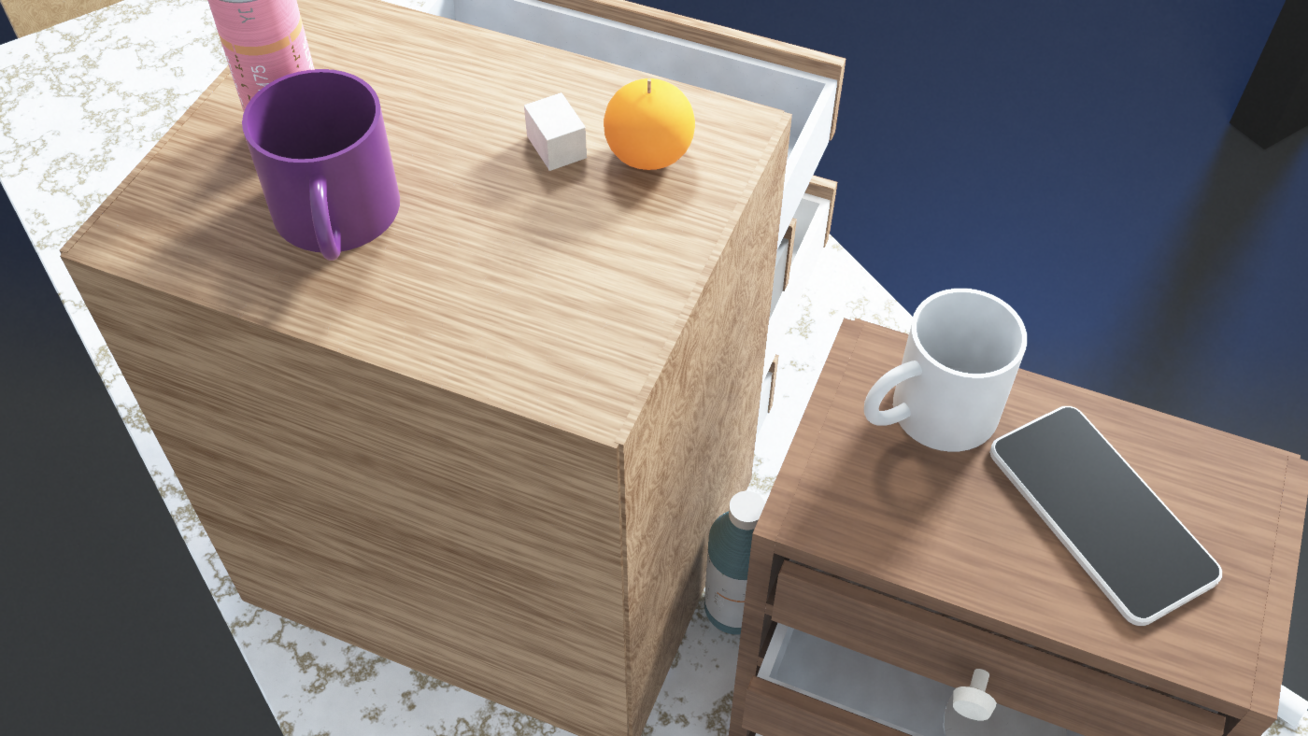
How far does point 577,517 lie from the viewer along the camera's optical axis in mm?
861

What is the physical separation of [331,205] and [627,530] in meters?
0.279

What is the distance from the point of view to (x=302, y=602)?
119.2 centimetres

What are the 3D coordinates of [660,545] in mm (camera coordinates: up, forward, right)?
(-131, 982, 4)

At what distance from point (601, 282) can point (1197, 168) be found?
2365 millimetres

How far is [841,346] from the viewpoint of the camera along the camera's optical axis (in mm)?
969

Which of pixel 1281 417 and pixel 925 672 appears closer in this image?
pixel 925 672

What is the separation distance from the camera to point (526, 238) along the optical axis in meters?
0.876

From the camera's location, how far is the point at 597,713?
111.4 centimetres

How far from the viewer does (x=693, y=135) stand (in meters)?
0.934

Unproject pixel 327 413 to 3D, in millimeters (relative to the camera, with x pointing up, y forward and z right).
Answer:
(-30, 888, -217)

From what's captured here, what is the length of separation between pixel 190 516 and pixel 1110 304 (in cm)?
191.3

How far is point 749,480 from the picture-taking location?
4.346ft

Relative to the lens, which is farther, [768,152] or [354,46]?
[354,46]

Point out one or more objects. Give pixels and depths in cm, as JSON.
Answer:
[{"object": "phone", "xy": [1105, 516], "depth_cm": 87.5}]

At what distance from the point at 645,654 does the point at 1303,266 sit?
2136mm

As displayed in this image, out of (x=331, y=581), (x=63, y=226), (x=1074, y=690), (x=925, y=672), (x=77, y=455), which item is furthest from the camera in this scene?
(x=77, y=455)

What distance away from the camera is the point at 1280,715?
1173mm
